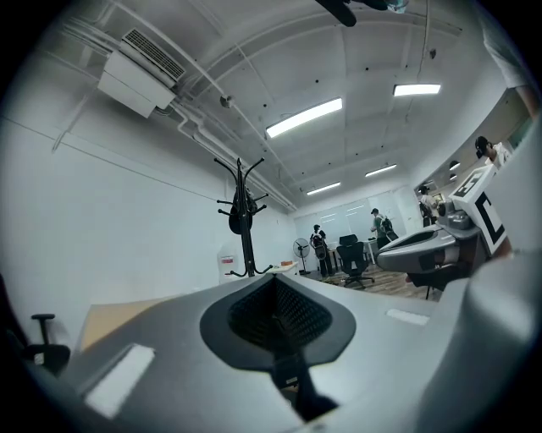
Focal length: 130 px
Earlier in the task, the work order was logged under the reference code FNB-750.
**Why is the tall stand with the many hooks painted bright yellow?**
The stand with the hooks is not yellow; it is black.

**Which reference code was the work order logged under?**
FNB-750

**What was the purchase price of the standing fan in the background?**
The price of the fan cannot be determined from the photo.

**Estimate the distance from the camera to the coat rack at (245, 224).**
0.65 metres or so.

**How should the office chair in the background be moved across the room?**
It should be held by its backrest and rolled slowly on its wheels, keeping clear of the people nearby.

